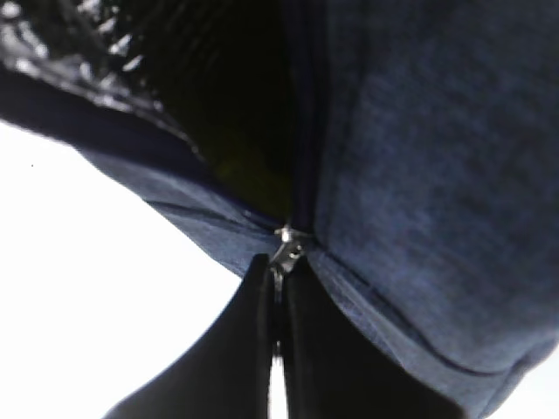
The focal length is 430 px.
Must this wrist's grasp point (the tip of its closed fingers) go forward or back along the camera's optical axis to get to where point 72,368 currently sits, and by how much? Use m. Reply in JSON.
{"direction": "forward", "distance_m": 0.087}

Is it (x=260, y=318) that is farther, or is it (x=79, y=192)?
(x=79, y=192)

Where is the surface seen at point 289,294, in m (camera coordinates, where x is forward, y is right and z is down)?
(0.095, 0.002, 0.022)

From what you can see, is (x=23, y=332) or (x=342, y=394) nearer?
(x=342, y=394)

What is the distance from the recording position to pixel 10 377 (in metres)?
0.213

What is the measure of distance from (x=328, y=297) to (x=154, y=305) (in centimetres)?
14.3

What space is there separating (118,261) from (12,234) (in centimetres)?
7.0

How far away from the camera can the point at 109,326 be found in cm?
21.2

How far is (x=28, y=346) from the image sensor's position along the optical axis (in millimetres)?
217

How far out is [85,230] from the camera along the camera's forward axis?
0.770ft

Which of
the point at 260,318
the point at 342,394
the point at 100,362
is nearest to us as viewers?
the point at 342,394

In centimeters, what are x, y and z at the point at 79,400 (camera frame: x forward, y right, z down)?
(20.2, -9.5, 9.7)

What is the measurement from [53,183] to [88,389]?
116 millimetres

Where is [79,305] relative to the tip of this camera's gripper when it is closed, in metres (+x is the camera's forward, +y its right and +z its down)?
(0.098, -0.101, 0.032)

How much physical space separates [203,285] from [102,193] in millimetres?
83

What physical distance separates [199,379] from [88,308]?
0.178 meters

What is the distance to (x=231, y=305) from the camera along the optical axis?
9.0cm

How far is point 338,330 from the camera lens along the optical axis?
0.080m

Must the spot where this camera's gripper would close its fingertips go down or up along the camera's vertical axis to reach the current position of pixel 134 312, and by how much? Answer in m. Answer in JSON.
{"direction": "down", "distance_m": 0.033}

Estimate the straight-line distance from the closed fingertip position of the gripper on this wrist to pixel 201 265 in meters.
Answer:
0.101

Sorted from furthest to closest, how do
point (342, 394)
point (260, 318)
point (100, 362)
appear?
point (100, 362) > point (260, 318) > point (342, 394)

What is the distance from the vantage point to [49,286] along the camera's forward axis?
0.745 feet

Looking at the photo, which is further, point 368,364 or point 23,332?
point 23,332

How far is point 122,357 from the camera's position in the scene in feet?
0.674

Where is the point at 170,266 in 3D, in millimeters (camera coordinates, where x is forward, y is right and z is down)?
(217, -56, 37)

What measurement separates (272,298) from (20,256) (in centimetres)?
19.8

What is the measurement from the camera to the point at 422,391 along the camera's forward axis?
0.061m
